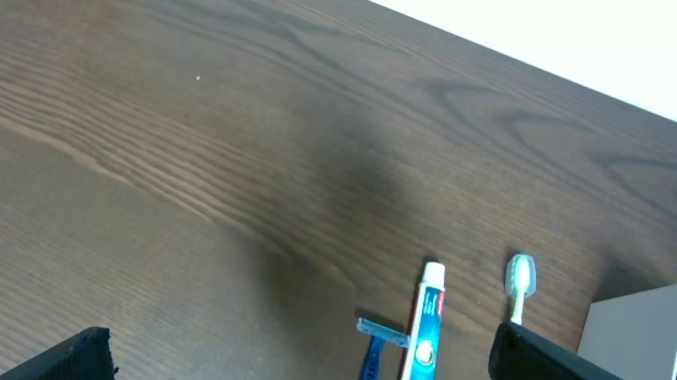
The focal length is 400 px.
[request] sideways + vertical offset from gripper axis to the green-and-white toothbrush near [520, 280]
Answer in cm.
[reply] right by 19.7cm / down by 13.6cm
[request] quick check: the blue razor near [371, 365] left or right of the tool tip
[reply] right
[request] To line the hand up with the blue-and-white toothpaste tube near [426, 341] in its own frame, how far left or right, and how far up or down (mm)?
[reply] right by 106mm / down by 163mm
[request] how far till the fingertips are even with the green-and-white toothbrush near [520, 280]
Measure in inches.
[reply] 8.3in
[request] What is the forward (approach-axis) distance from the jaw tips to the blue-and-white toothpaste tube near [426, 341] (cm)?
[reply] 16.6cm
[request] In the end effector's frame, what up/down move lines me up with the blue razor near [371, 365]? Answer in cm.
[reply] down by 18.0cm
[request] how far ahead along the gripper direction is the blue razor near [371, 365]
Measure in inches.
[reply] 6.2in
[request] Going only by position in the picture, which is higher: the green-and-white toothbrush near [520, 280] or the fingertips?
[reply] the green-and-white toothbrush near [520, 280]
